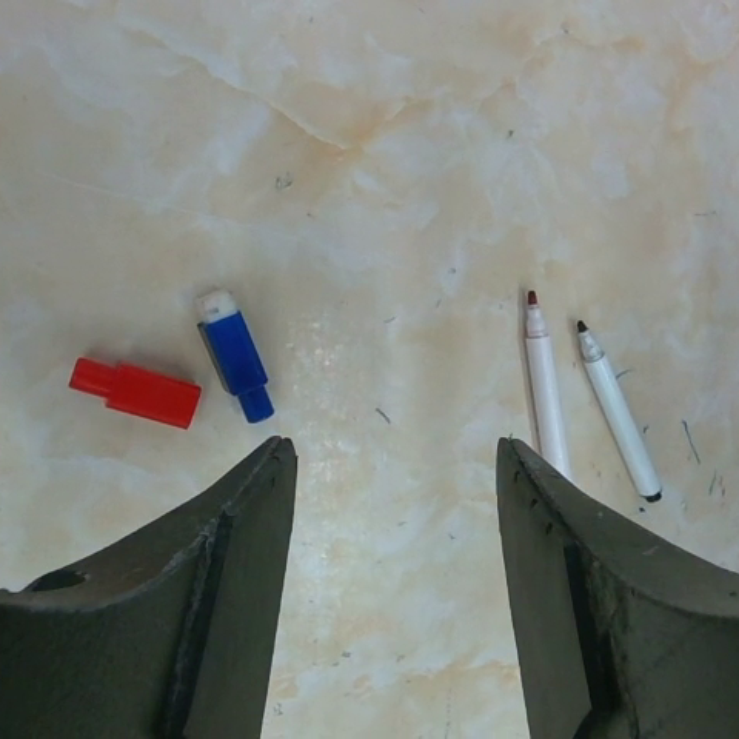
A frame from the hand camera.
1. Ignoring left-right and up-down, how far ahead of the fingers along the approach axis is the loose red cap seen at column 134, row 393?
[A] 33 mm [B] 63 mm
[A] 33 mm
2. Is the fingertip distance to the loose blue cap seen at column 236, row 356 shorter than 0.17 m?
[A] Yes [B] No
[A] Yes
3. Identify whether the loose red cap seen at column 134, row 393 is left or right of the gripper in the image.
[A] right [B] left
[B] left
